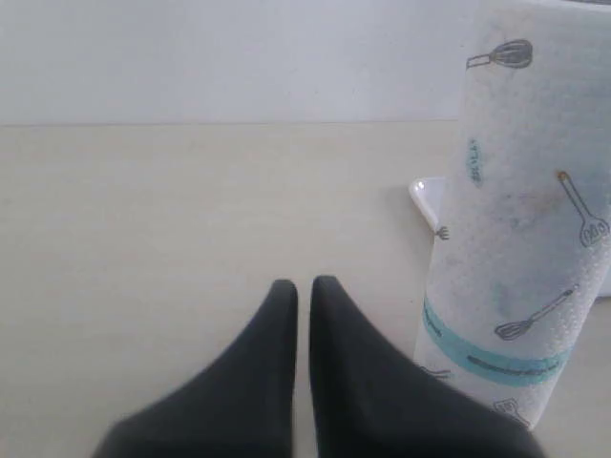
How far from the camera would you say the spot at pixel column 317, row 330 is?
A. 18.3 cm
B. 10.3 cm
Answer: B
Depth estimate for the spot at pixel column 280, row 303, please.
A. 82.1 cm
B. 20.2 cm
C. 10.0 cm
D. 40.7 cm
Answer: C
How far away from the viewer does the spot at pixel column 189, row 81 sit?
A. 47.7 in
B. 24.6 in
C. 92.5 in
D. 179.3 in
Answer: B
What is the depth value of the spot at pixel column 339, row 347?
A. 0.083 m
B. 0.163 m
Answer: A
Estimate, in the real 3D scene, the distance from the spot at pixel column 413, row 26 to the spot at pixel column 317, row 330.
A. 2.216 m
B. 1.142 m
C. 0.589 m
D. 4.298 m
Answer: C
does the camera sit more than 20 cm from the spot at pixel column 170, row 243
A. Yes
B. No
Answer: A
